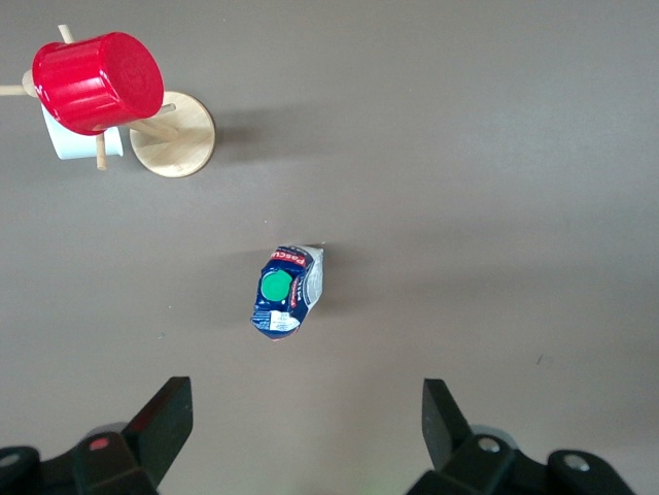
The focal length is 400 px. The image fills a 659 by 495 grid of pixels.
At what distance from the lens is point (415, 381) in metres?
0.669

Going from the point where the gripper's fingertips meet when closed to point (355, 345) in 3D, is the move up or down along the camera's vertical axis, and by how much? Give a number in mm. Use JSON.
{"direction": "down", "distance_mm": 92}

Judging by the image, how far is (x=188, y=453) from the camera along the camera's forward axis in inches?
27.07

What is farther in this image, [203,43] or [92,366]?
[92,366]

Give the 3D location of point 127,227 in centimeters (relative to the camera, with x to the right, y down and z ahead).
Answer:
(-32.3, -3.8, 62.3)

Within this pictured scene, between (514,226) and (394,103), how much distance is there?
268 mm

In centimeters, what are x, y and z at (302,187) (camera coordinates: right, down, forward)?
(-4.7, -10.0, 61.6)

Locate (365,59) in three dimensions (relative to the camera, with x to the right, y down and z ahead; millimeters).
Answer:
(48, -285, 587)

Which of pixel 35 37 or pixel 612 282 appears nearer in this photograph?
pixel 35 37

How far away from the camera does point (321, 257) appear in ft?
1.957

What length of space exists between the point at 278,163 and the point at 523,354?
0.508 metres

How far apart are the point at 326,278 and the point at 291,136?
0.742 ft

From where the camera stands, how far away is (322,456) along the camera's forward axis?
2.267ft

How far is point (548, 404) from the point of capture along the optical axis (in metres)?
0.679

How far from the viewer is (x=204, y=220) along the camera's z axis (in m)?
0.622

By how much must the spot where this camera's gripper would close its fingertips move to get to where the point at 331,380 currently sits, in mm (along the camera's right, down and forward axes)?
(7, 152, 503)

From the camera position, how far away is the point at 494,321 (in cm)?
65.4

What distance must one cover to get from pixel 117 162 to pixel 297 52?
31.9 centimetres

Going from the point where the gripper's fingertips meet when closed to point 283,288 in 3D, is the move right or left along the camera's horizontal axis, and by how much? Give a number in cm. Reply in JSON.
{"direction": "left", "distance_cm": 4.4}

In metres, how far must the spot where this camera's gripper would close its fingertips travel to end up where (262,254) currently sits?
0.482

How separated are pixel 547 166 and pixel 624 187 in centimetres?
12.9

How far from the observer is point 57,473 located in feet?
0.331

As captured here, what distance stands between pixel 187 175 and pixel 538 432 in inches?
28.60

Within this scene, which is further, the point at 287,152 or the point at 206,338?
the point at 206,338

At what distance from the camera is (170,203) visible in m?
0.617
